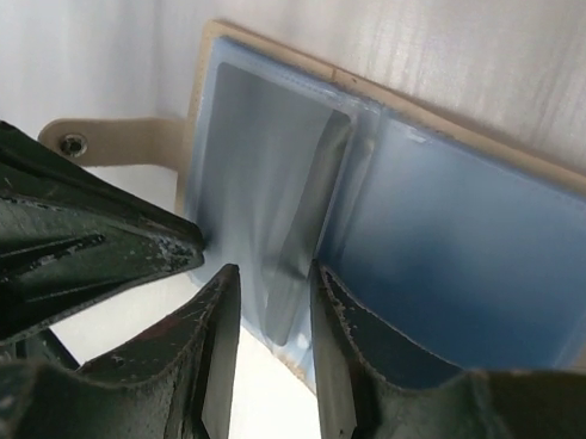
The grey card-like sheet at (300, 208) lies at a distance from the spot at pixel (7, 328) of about 10.9 cm.
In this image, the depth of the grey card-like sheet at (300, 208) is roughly 15.0 cm.
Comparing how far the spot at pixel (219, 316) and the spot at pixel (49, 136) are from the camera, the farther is the spot at pixel (49, 136).
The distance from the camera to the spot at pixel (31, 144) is 15.5 cm.
